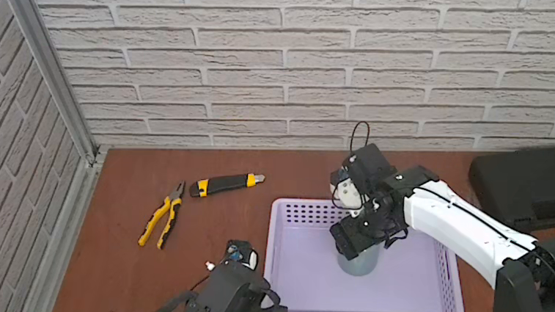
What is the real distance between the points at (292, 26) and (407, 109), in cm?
32.3
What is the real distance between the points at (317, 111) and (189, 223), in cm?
37.4
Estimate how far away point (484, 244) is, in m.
0.621
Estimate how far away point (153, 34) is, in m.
1.037
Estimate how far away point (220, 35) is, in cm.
103.9
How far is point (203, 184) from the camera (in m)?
1.142
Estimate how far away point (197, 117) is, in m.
1.198
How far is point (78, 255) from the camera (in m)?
1.050
